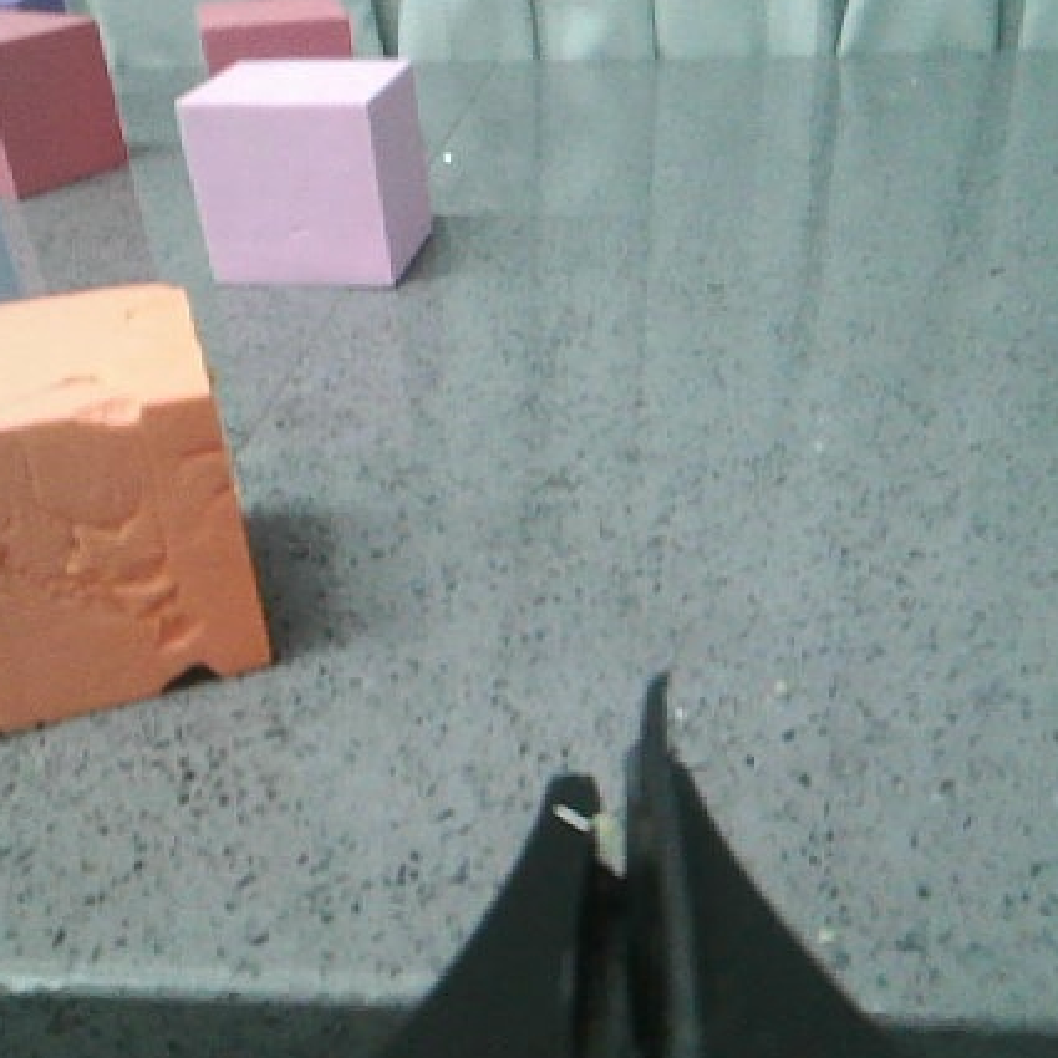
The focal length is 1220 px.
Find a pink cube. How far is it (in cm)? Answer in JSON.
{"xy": [294, 23], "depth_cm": 51.2}
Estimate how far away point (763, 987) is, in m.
0.08
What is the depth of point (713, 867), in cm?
9.3
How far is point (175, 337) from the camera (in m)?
0.23
